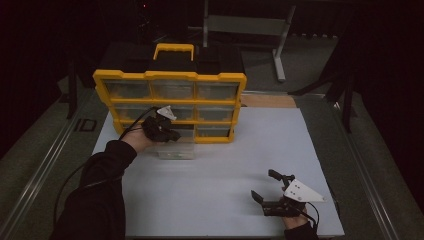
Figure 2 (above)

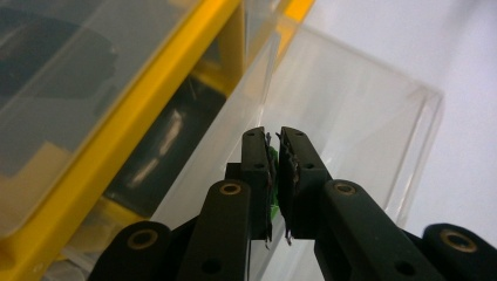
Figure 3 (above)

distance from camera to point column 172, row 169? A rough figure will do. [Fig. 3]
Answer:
approx. 188 millimeters
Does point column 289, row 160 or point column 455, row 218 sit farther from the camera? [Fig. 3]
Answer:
point column 455, row 218
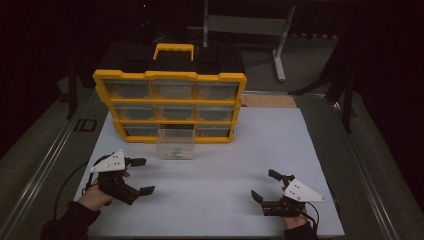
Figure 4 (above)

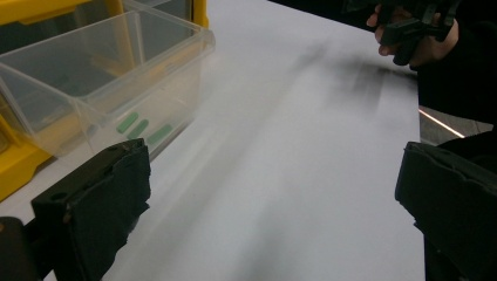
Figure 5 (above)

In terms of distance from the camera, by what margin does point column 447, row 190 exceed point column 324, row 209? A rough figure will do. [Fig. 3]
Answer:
approx. 122 millimeters
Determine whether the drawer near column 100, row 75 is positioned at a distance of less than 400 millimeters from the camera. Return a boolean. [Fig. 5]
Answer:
true
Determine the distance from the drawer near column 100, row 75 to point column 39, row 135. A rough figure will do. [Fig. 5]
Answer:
approx. 65 millimeters
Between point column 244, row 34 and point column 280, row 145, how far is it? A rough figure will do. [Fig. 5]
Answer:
approx. 268 millimeters
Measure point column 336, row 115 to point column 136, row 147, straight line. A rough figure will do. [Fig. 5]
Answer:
approx. 285 millimeters
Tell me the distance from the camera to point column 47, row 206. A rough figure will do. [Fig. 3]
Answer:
approx. 68 millimeters
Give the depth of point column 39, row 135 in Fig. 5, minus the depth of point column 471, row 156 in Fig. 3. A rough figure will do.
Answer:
-29 millimeters
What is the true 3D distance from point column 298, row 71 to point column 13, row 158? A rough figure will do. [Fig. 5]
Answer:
approx. 339 millimeters
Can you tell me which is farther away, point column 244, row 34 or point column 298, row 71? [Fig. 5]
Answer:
point column 244, row 34
